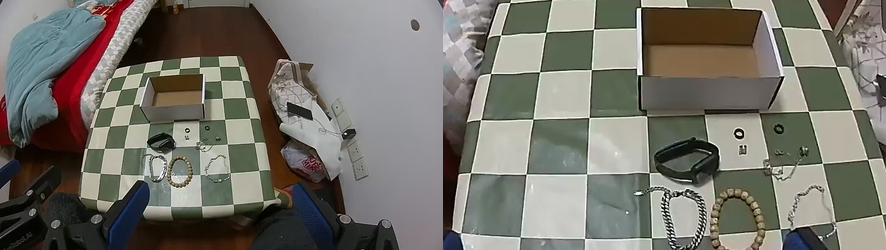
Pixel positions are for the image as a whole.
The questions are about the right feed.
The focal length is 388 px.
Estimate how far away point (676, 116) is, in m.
0.49
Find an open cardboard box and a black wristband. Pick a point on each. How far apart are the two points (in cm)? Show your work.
Open cardboard box: pixel (710, 60), depth ≈ 53.9 cm
Black wristband: pixel (686, 160), depth ≈ 45.9 cm
Offset across the image ≈ 14.0 cm
Depth offset = 53.9 − 45.9 = 8.0 cm
Straight-line distance = √(offset across the image² + depth offset²) = √(14.0² + 8.0²) = 16.1 cm
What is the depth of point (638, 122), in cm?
49.3
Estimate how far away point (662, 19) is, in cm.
51.8
